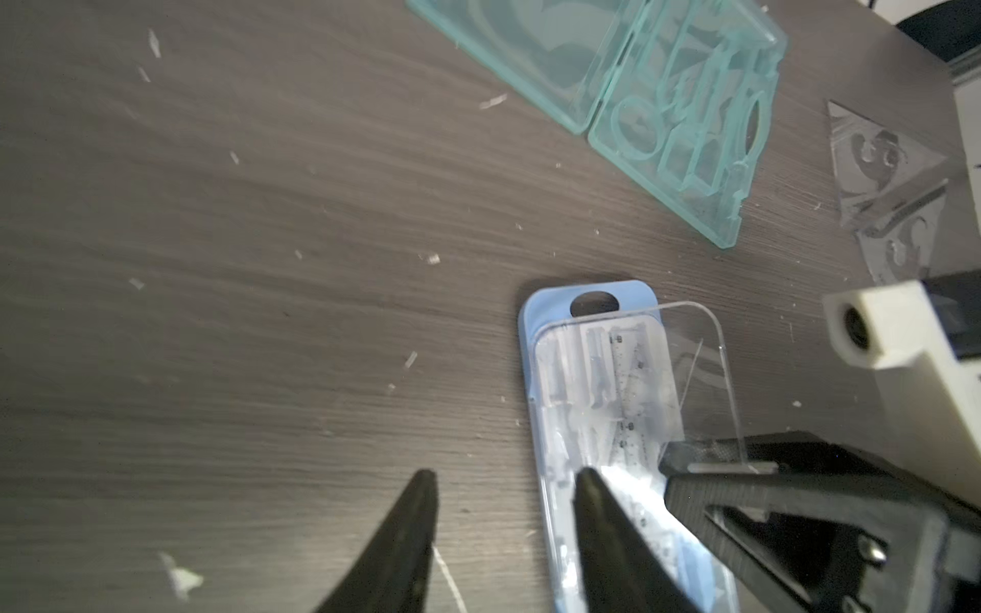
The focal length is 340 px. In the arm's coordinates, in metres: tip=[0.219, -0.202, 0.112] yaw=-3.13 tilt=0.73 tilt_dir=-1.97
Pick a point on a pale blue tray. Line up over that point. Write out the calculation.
Pale blue tray: pixel (655, 71)
Spot straight below the gripper: (434, 430)
Error right in the image ≈ 0.180 m
Error up in the image ≈ 0.262 m
Image right, in the arm's axes = (cos(yaw), sin(yaw)) = (cos(-3.13), sin(-3.13)) = (-1.000, -0.012)
Image up, in the arm's axes = (-sin(yaw), cos(yaw)) = (0.012, -1.000)
Move = error right × image right + error up × image up = 0.180 × (-1.000, -0.012) + 0.262 × (0.012, -1.000) = (-0.177, -0.264) m
Goal = tip + move = (0.219, -0.202) + (-0.177, -0.264) = (0.042, -0.466) m
Distance to move = √((-0.177)² + (-0.264)²) = 0.318 m
Lined up already (within 0.02 m)? 0.318 ≥ 0.02, so no
